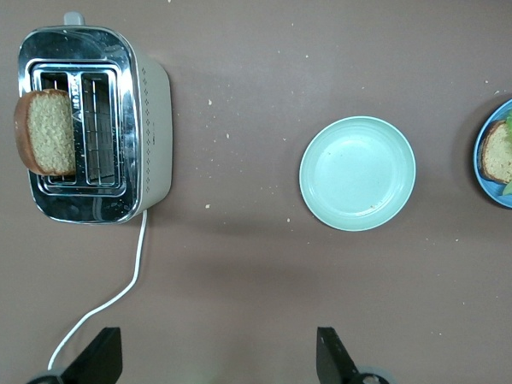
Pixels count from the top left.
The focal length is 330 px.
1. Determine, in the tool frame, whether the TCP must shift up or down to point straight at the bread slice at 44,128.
Up
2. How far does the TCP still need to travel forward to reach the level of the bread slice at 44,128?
Roughly 9.6 in
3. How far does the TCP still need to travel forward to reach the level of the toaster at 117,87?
Roughly 10.2 in
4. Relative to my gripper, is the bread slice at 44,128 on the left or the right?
Left
